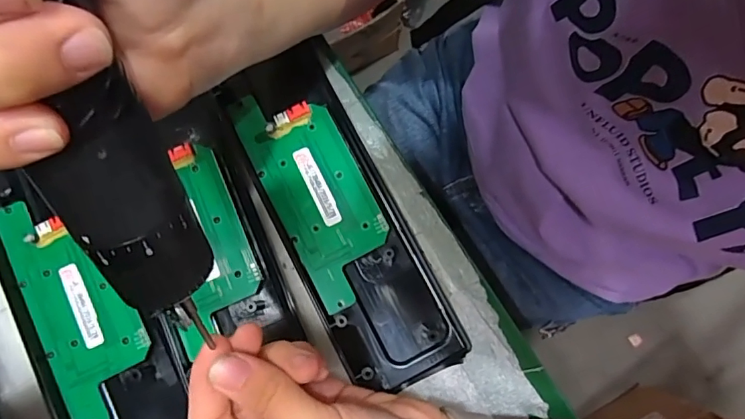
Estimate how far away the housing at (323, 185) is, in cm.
28.5
